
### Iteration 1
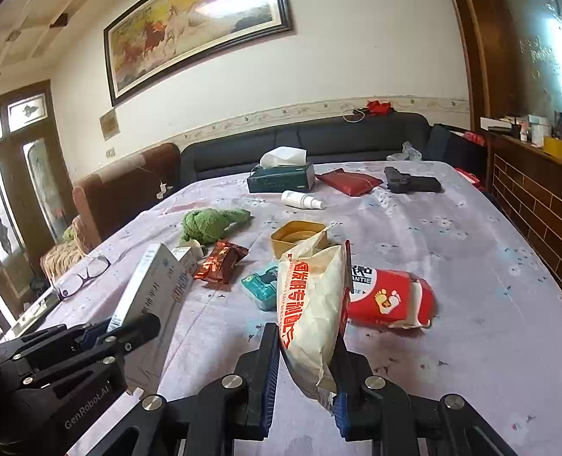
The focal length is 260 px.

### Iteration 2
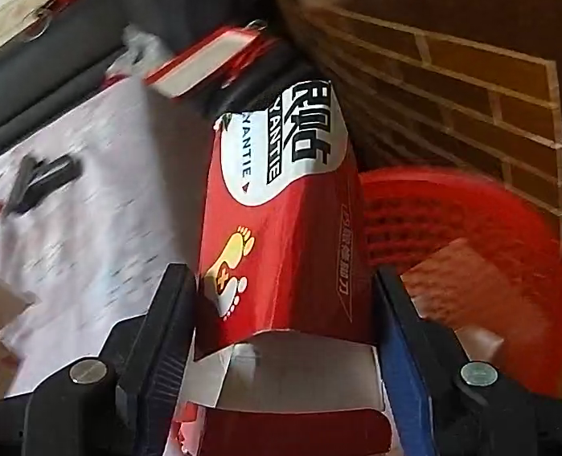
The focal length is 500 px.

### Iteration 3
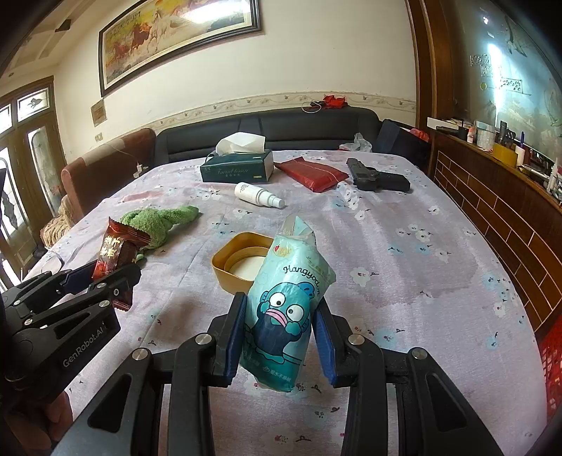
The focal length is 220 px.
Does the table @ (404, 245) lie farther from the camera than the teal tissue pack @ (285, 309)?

Yep.

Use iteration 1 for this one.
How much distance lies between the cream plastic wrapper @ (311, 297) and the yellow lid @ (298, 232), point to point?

27.1 cm.

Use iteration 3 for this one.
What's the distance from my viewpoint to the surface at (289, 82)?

130.0 cm.

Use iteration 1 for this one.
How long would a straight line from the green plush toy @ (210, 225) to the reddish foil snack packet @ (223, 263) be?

11.4 cm.

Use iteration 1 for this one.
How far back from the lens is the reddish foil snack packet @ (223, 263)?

32.4 cm.

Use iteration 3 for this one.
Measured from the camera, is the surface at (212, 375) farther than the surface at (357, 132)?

Nope.

